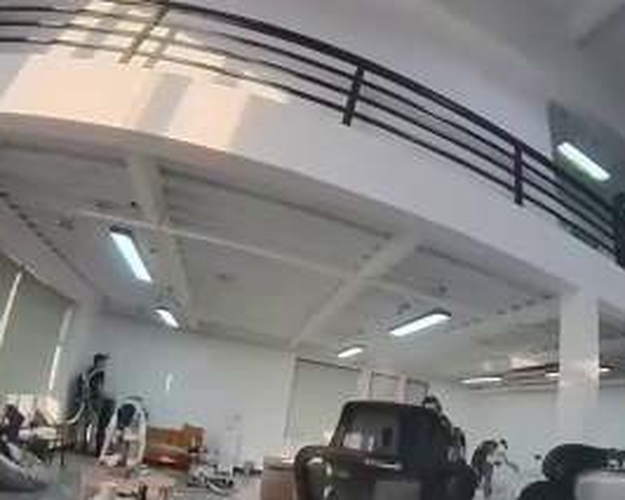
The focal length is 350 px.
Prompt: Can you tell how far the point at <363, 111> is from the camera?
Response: approx. 107.1 in

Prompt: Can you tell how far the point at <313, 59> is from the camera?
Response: approx. 110.7 in

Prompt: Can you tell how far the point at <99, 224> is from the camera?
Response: approx. 145.7 in

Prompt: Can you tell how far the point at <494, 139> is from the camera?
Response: approx. 122.2 in

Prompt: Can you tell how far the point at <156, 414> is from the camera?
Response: approx. 192.2 in

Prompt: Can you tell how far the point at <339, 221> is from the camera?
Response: approx. 116.8 in

